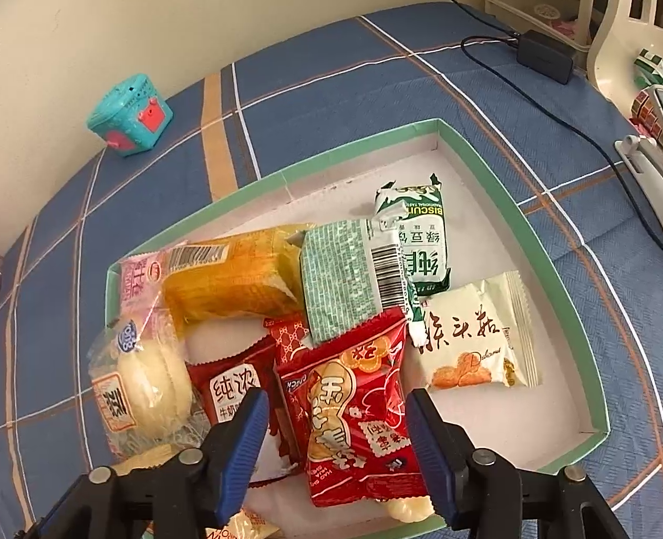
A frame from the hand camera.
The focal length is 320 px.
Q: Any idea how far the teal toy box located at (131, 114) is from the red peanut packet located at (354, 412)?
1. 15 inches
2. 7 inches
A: 1.
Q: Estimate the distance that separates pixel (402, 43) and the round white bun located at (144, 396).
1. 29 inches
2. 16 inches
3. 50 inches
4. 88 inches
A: 2.
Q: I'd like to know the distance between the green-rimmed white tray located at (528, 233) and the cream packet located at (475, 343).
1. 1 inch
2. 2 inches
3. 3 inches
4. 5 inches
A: 3.
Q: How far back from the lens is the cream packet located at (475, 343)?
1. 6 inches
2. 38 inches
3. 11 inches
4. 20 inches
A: 1.
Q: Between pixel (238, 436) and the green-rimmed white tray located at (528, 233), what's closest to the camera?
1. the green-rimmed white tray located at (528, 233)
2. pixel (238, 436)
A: 2.
